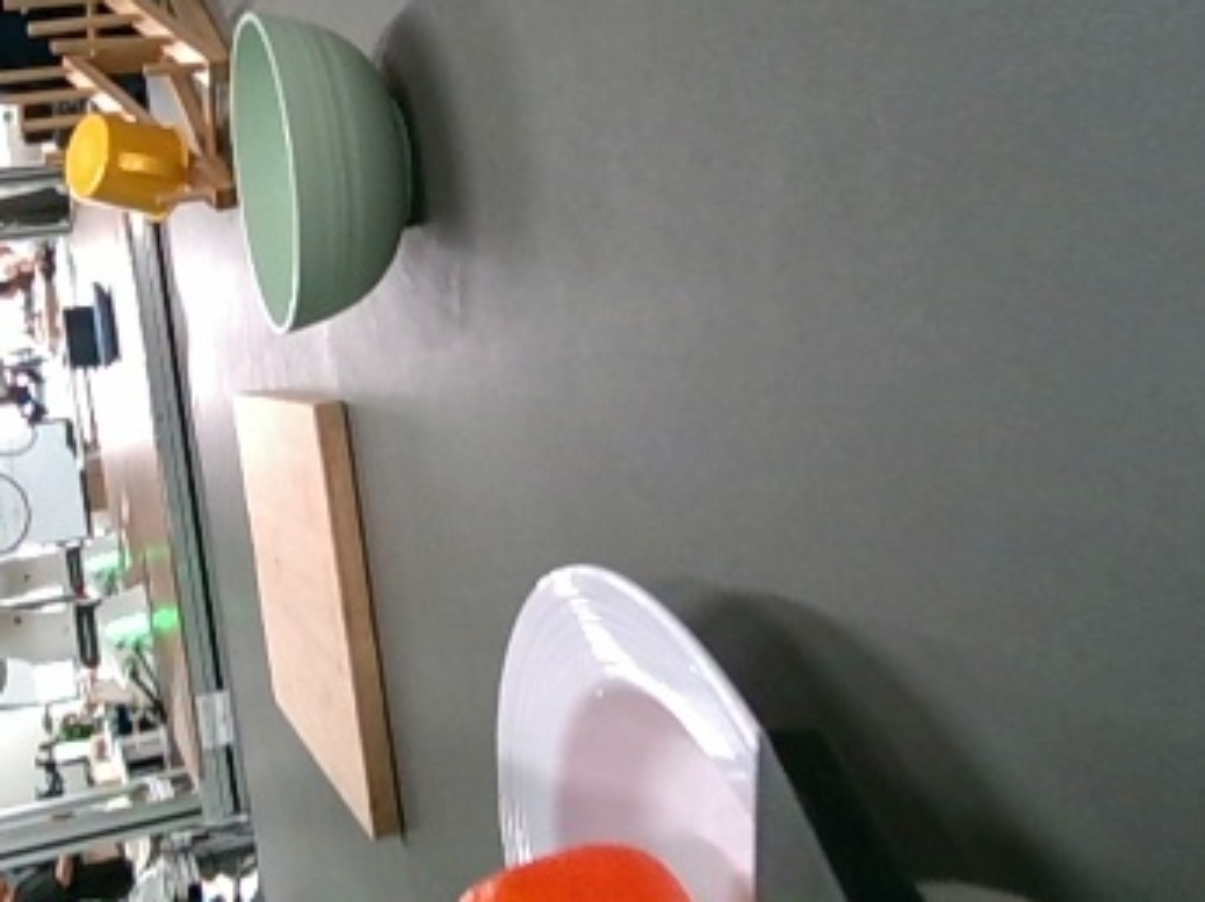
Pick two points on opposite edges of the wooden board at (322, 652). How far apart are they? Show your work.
Real span ≈ 24.1 cm
Edge pixels: (287, 396), (342, 796)
Apparent span = sqrt((342 - 287)^2 + (796 - 396)^2) = 404 px
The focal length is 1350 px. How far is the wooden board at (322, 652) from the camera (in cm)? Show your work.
Depth = focal length * real span / apparent span = 1350 * 24.1 / 404 = 80.5 cm
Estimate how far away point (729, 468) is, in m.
0.325
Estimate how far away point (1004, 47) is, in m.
0.217
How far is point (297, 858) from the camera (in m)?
1.135
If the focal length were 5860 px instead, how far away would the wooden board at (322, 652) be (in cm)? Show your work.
Depth = focal length * real span / apparent span = 5860 * 24.1 / 404 = 349.6 cm
